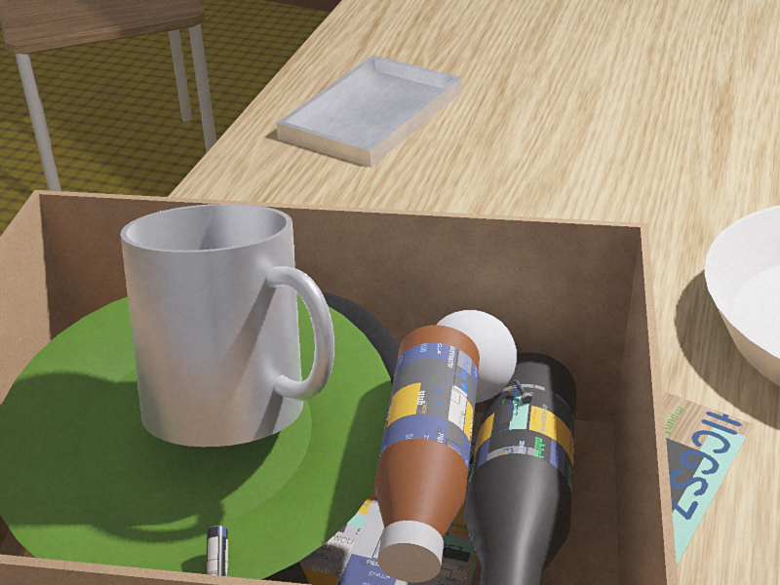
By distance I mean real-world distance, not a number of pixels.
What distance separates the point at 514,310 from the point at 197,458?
0.781 feet

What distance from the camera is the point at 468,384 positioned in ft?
1.95

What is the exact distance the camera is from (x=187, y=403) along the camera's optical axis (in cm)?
57.1

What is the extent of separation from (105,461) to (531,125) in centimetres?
66.1

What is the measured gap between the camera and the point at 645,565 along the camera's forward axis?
1.799ft

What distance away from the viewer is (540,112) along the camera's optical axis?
1163mm

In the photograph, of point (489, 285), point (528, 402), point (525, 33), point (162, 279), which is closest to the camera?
point (162, 279)

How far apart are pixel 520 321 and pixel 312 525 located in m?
0.23

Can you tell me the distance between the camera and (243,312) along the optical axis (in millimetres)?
559

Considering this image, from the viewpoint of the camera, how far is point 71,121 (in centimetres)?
305.3

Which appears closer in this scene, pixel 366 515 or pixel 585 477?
pixel 366 515

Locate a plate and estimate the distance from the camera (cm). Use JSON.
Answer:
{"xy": [170, 492], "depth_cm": 60.3}

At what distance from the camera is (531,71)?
4.066 feet

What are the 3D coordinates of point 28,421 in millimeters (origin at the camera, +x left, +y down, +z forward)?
(205, 73, 630)

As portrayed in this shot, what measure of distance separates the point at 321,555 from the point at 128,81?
109.46 inches

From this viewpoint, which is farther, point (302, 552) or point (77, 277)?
point (77, 277)

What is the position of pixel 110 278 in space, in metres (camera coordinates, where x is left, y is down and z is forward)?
(0.194, -0.010, 0.769)

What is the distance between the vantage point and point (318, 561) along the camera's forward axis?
0.67 metres

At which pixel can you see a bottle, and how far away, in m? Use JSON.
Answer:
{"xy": [425, 449], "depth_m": 0.545}
